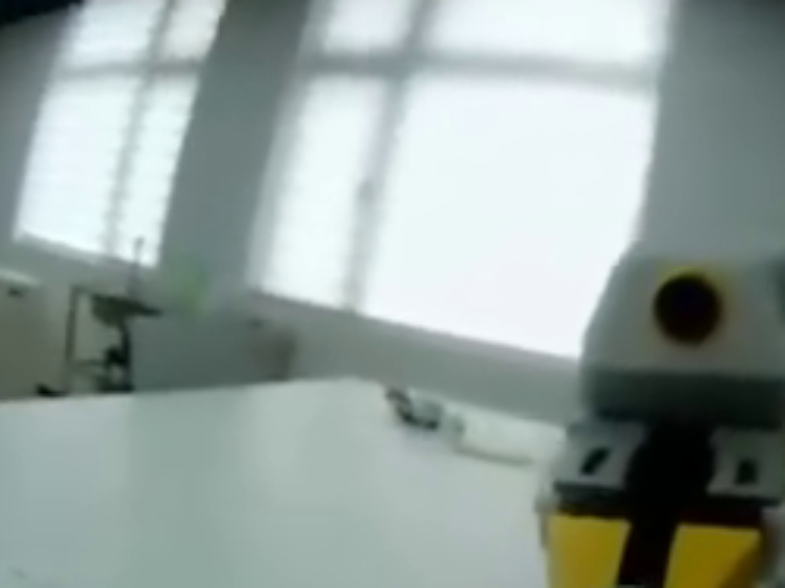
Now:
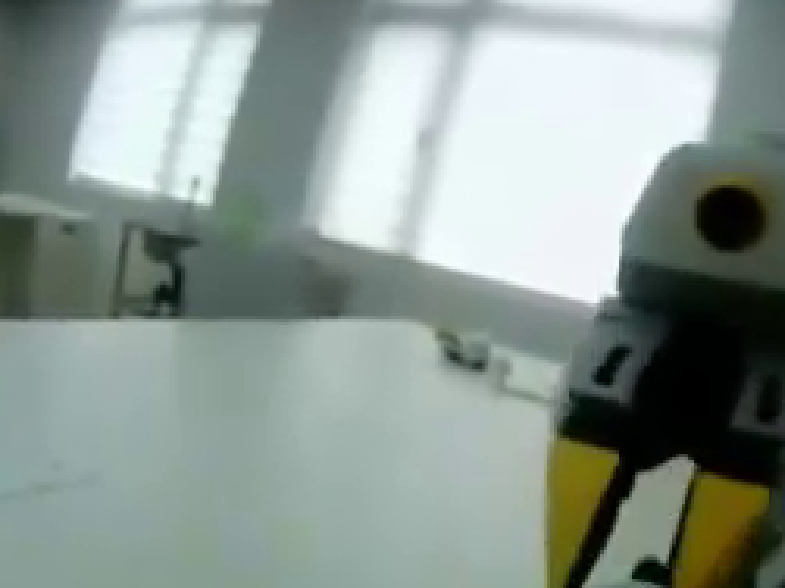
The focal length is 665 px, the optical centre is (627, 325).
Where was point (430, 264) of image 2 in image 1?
[376, 318]
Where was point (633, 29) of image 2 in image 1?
[569, 72]
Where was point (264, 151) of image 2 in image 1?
[205, 209]
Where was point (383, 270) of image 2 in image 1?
[329, 326]
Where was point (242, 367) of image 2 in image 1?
[194, 445]
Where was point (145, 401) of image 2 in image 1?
[99, 492]
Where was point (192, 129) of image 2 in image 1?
[134, 188]
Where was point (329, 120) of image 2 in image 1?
[269, 176]
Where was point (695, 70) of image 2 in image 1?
[632, 109]
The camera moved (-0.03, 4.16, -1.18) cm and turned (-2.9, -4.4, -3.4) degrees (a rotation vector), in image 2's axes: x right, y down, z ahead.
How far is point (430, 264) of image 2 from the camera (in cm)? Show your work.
In image 1: (376, 318)
Lens distortion: too large to triangulate
Depth by eye ≈ 265.7 cm
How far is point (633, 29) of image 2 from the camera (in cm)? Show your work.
In image 1: (569, 72)
Lens distortion: too large to triangulate
Depth by eye ≈ 248.5 cm
